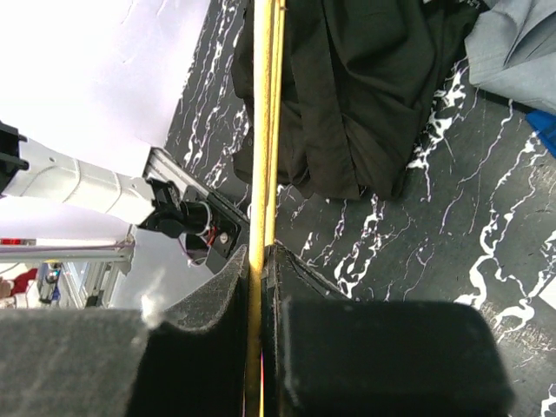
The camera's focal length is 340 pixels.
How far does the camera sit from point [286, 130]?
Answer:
18.1 inches
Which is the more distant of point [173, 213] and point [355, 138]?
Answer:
point [173, 213]
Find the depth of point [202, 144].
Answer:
28.3 inches
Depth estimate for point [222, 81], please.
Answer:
27.2 inches
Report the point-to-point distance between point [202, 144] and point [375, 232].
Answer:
17.2 inches
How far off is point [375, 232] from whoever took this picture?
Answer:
17.0 inches
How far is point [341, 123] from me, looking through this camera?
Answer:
15.3 inches
